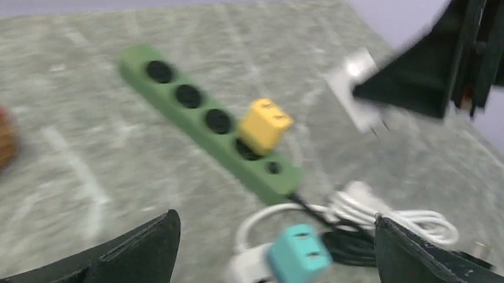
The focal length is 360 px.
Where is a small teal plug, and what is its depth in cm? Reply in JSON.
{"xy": [297, 256], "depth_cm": 27.5}
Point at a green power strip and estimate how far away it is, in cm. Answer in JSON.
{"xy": [269, 176], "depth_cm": 37.7}
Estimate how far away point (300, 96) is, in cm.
52.3
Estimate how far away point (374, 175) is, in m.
0.487
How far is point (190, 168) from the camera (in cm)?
37.8
